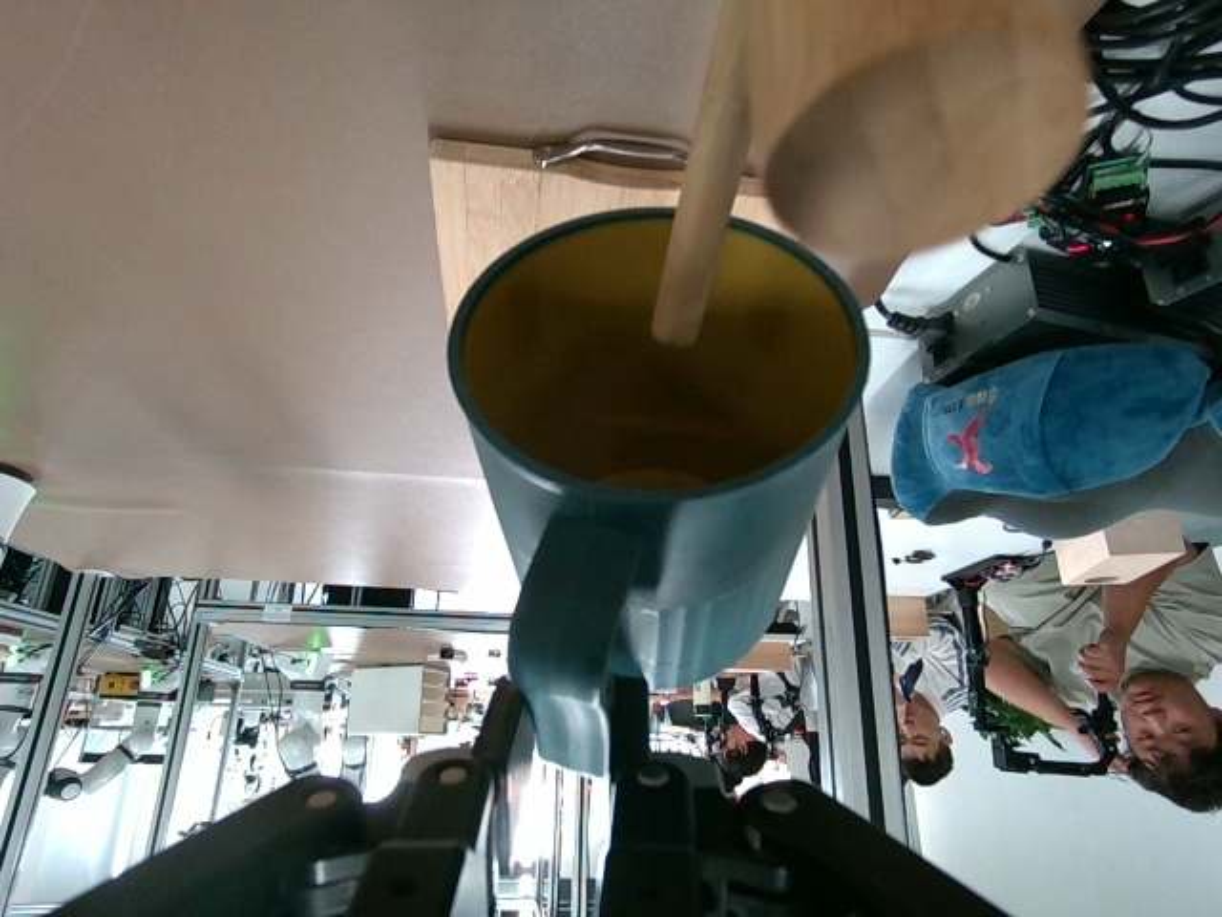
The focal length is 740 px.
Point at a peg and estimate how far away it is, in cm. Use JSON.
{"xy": [699, 172], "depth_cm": 11.9}
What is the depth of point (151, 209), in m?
0.490
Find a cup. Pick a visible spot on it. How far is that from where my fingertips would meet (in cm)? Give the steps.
Where the fingertips would meet: pixel (570, 747), depth: about 16.4 cm
Cup: pixel (669, 554), depth: about 13.1 cm
Forward = object depth - fingertip depth = 13.1 - 16.4 = -3.3 cm
Right of the fingertips: about 2.0 cm
Down from the fingertips: about -4.7 cm
Total distance = sqrt(forward^2 + right^2 + down^2) = sqrt((-3.3)^2 + 2.0^2 + (-4.7)^2) = 6.1 cm
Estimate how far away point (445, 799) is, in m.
0.112
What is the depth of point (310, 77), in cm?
39.3
